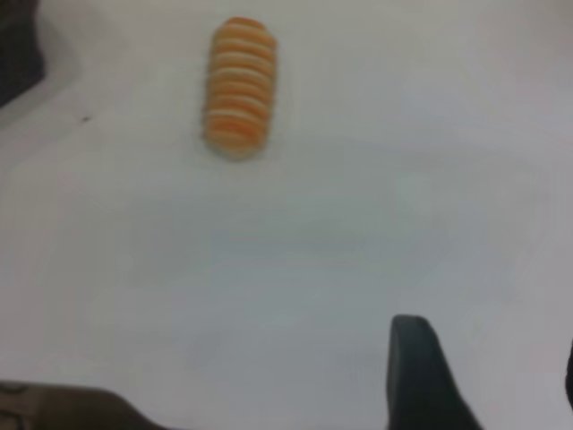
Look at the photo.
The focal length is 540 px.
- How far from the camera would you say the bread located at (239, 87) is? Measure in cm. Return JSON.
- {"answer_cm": 48}
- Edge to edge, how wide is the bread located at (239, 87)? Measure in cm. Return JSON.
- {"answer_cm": 6}
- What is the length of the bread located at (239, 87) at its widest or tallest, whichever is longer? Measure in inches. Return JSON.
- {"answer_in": 5}
